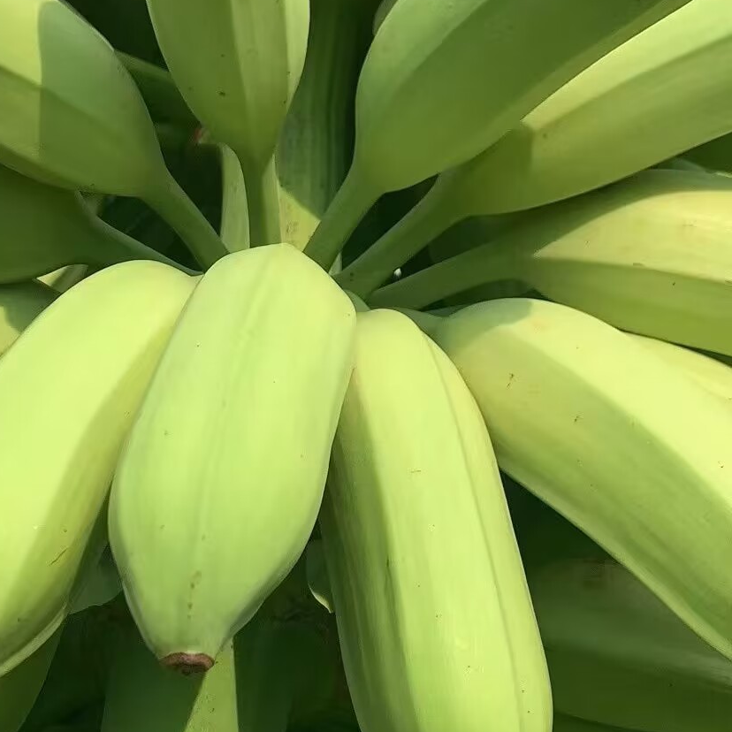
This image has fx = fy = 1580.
Query: Edge to edge, how wide is the banana stem at 446,278 in centimeters? Tell me briefly.
Result: Just about 0.9 cm.
Query: I'd like the real length of the banana stem at 446,278, please. Answer in centimeters. Tell me briefly.
Result: 3.9 cm, roughly.
Query: Could you work out the distance between the banana at 26,483 and the banana stem at 446,278 in centimeters? Tell me briefly.
Result: About 14.2 cm apart.
Query: As seen in the photo, which lies farther from the camera: the banana stem at 446,278 or the banana at 26,483? Answer in a sentence.
Result: It's the banana stem.
